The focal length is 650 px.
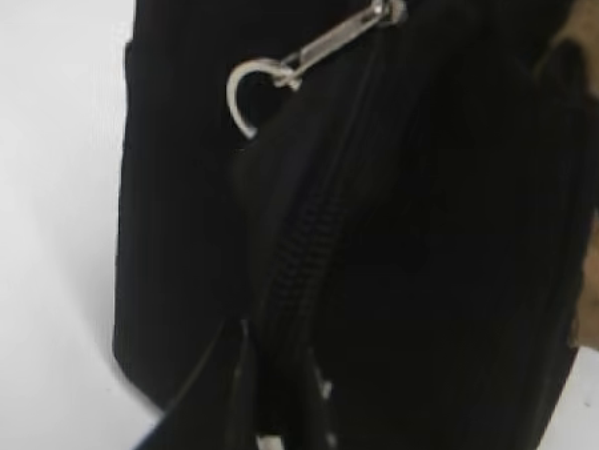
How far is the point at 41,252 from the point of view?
0.939 ft

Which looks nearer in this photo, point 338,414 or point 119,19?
point 338,414

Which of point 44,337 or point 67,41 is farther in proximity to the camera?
point 67,41

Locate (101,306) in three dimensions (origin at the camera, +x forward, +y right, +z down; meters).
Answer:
(0.270, -0.082, 0.034)

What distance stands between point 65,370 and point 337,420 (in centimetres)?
19.9

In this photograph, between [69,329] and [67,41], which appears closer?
[69,329]

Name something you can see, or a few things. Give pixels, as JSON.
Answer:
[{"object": "silver hook clasp", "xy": [248, 101]}, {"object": "zipper track", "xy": [300, 254]}]

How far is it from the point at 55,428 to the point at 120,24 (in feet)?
0.821

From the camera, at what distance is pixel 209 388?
0.299ft

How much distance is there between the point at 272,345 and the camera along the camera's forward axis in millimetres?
105

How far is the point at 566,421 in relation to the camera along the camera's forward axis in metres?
0.269

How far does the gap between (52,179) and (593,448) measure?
0.260 m

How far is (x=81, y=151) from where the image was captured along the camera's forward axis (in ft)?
1.058

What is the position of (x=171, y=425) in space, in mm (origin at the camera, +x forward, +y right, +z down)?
(82, -16, 25)

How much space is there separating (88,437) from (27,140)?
0.157 m

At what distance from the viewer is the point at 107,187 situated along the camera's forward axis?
1.014 feet

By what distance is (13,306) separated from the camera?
10.58 inches

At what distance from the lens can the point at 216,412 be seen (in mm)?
85
